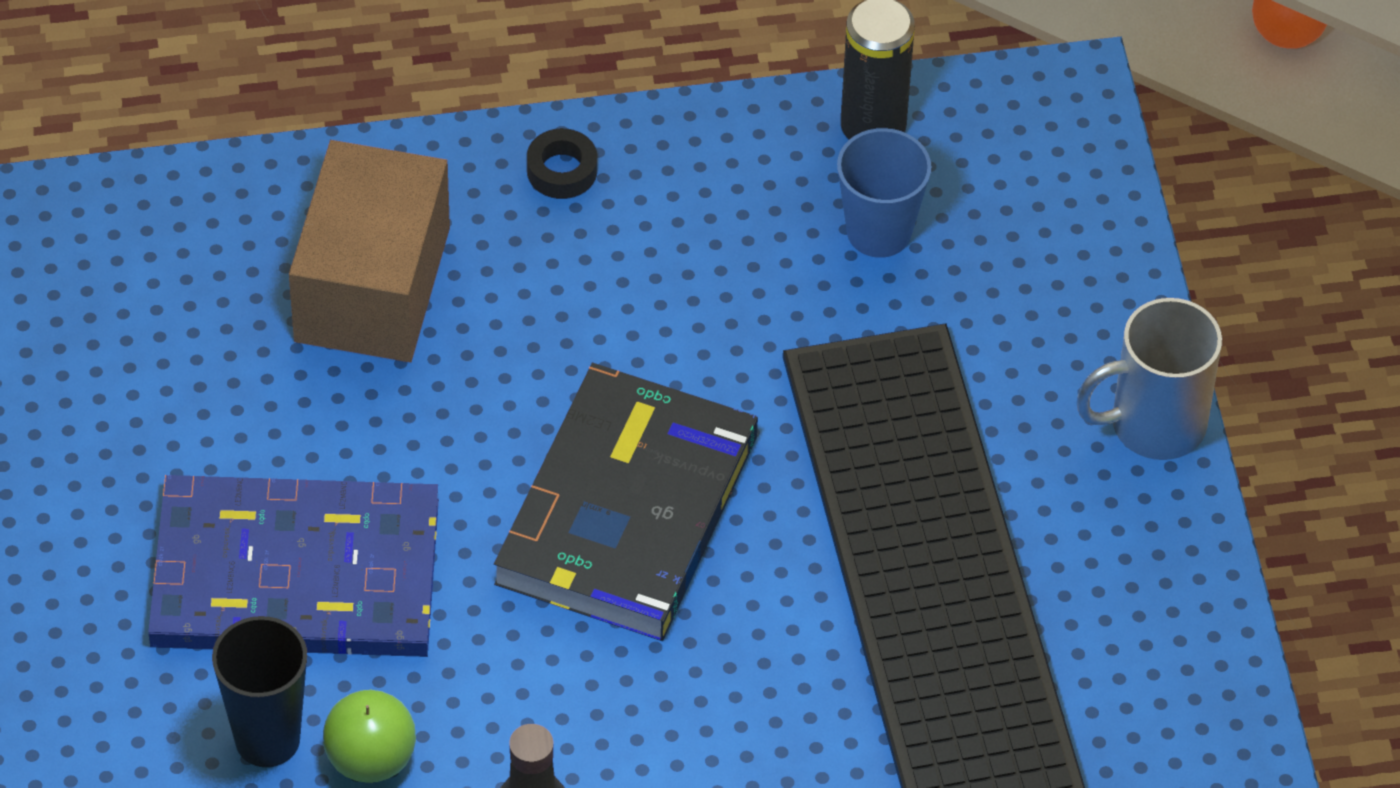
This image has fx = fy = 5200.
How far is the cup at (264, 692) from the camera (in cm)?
374.1
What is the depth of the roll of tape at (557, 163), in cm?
410.1
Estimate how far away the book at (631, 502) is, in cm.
403.5
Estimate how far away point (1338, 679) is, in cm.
496.1
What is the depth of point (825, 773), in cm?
380.8
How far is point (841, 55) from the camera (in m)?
5.387
